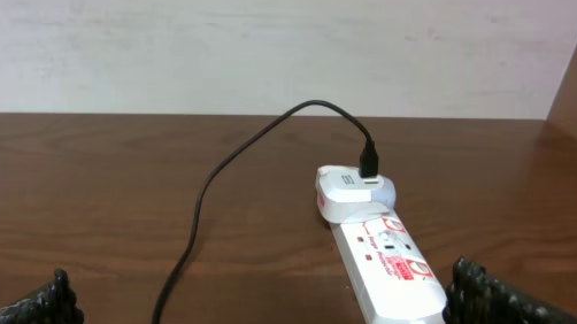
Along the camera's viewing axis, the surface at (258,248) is 34.7cm out.
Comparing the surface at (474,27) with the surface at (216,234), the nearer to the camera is the surface at (216,234).
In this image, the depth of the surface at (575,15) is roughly 60.8cm.
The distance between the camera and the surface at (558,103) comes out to 67.2cm.
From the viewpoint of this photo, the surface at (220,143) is 52.5cm away.
